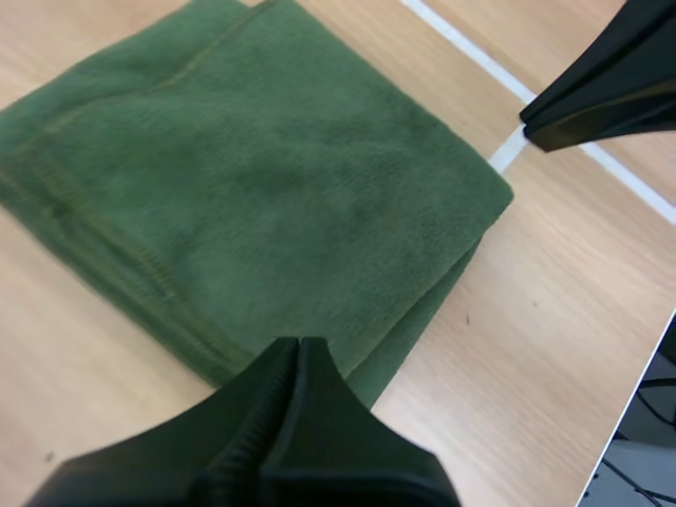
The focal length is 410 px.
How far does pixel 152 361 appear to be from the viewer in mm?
209

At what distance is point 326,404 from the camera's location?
0.257 ft

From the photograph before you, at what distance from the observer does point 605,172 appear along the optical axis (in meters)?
0.29

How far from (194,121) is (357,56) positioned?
0.376ft

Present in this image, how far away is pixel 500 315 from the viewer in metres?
0.25

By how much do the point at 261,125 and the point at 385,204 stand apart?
86mm

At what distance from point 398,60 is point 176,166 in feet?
0.56

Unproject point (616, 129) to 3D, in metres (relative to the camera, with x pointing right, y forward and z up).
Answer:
(0.114, 0.171, 0.051)

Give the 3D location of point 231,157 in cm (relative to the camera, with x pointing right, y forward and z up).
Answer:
(-6.4, 23.1, 5.2)

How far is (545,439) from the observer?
0.23 m

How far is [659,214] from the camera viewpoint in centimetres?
28.5

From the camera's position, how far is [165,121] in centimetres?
22.8

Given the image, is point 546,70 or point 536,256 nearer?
point 536,256

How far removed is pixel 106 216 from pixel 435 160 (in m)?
0.19

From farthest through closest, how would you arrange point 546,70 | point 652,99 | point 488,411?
point 546,70 → point 488,411 → point 652,99

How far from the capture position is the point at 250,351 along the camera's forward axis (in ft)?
0.67

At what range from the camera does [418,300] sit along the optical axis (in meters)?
0.23

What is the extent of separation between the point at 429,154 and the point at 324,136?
2.58 inches

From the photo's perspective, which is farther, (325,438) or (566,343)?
(566,343)

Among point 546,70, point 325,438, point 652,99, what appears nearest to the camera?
point 325,438

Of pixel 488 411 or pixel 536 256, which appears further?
pixel 536 256

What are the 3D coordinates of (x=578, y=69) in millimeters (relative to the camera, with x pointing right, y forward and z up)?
(96, 169, 75)

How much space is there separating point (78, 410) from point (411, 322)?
0.17m
